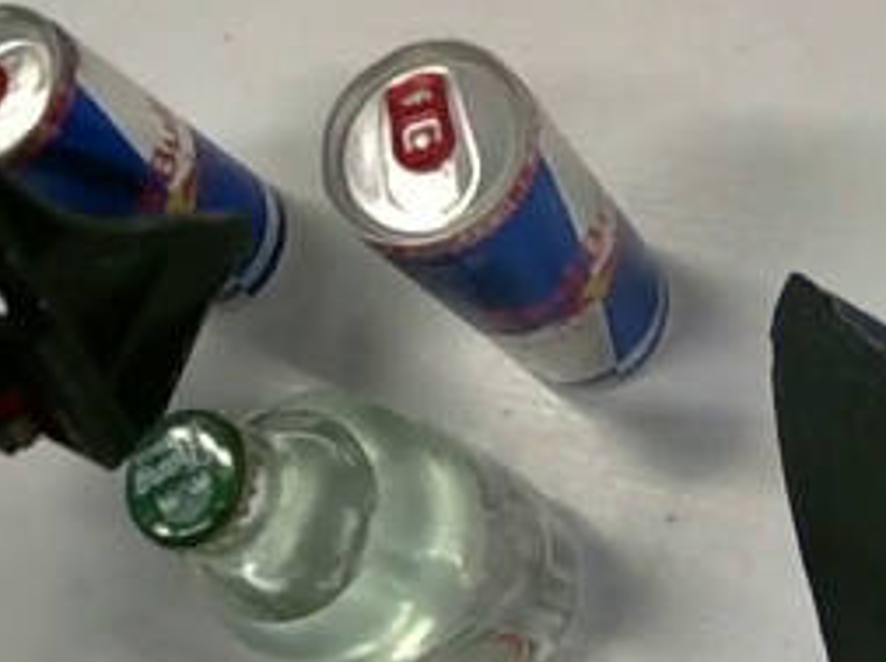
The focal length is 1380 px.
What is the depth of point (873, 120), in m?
0.41
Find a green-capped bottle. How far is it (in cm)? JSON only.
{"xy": [358, 541], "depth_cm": 28.6}
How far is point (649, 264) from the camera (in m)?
0.39
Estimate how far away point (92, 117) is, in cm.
37.9
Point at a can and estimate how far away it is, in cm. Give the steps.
Pixel: (450, 173)
Edges: (430, 289), (571, 148)
Size in pixels = √((571 − 430)² + (289 − 148)²) = 199 px
Actual size ≈ 4.7 cm
Depth = focal length × actual size ÷ size in pixels = 1380 × 4.7 ÷ 199 = 32.6 cm
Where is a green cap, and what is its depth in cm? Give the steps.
Pixel: (187, 474)
Edges: (187, 411), (187, 548)
Size in pixels = 548 − 411 = 137 px
Actual size ≈ 2.6 cm
Depth = focal length × actual size ÷ size in pixels = 1380 × 2.6 ÷ 137 = 26.2 cm
